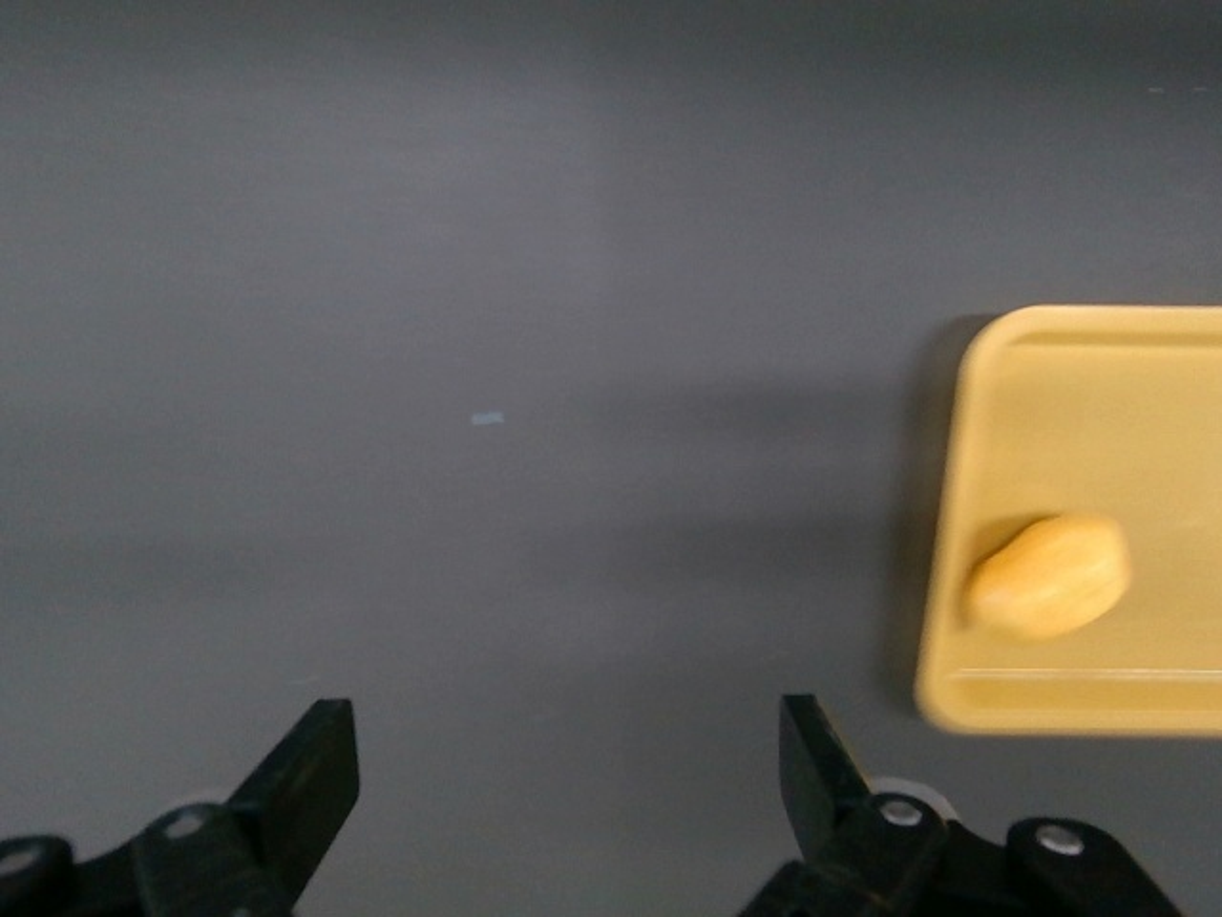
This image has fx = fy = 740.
Give the position of the potato in the camera frame (x right, y down, z forward), in millimetres.
=> (247, 62, 419)
